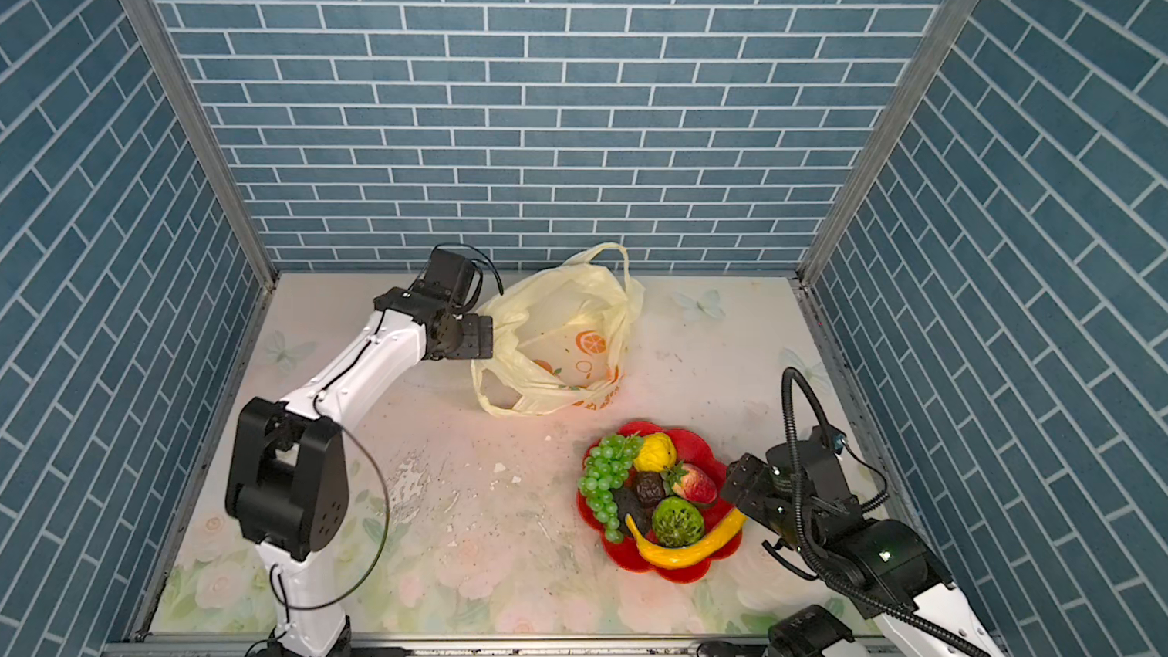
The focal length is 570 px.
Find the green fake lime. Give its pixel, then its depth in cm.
(678, 521), 82.1 cm
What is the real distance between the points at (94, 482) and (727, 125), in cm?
111.1
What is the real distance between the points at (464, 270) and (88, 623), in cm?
68.3
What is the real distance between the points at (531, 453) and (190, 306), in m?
0.644
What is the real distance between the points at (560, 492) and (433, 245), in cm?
59.1
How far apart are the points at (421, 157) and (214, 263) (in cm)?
44.1
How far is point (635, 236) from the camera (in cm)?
119.6
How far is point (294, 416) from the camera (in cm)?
51.1
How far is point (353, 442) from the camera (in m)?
0.485
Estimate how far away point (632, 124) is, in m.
0.995
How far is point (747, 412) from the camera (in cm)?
102.5
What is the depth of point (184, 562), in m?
0.849
